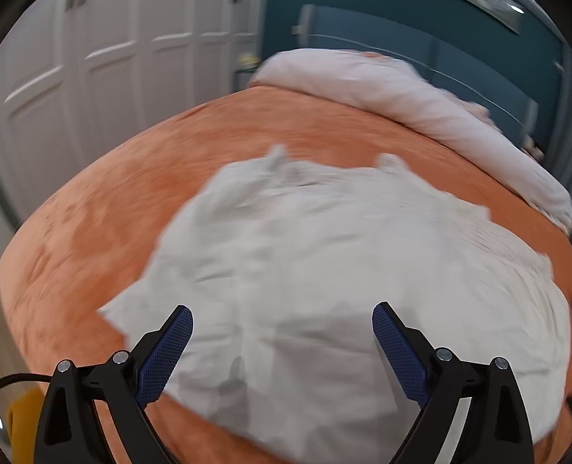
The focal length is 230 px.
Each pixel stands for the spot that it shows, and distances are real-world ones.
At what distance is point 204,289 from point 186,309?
66mm

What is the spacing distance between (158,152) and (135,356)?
1.364 feet

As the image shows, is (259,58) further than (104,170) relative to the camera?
Yes

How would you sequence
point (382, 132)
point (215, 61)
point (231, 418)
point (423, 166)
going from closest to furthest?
1. point (231, 418)
2. point (423, 166)
3. point (382, 132)
4. point (215, 61)

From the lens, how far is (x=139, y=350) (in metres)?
0.066

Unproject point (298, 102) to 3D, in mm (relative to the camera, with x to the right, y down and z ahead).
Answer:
(42, -446, 717)

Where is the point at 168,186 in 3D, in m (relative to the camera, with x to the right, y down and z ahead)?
(-0.172, -0.069, 0.309)

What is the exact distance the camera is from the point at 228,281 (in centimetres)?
17.4

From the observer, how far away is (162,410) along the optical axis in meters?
0.120

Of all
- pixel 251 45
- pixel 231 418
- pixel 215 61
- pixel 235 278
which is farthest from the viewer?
pixel 251 45

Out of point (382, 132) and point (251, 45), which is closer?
point (382, 132)

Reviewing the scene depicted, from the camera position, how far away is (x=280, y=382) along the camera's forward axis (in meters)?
0.120

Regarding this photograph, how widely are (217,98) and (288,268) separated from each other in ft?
5.659

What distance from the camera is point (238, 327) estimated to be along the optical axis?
5.73 inches

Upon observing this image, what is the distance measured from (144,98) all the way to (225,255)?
1226 millimetres

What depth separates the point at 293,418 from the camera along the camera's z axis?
10.7 centimetres

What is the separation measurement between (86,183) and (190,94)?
124.2 cm

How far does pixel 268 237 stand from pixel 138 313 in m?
0.129

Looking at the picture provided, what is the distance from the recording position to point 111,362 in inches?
2.20

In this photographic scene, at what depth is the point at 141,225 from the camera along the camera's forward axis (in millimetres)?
250

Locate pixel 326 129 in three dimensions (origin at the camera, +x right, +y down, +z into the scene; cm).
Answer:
(10.1, -25.8, 54.4)

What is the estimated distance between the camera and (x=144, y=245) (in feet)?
0.755
